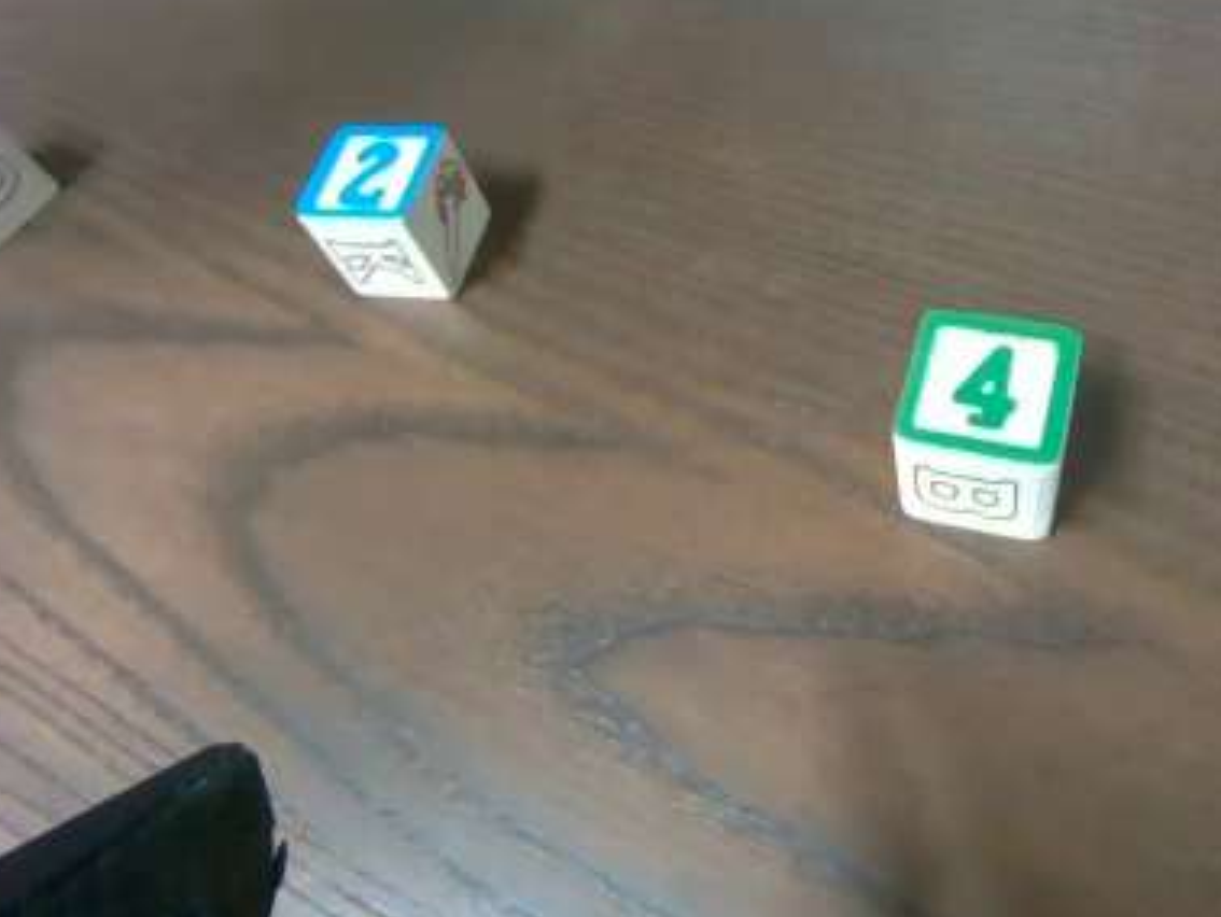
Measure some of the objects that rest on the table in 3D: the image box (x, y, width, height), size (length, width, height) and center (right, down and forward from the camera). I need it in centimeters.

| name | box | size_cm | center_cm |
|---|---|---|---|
| white block | [895, 310, 187, 229] | [3.2, 2.9, 3.0] | [7.1, -0.4, 19.1] |

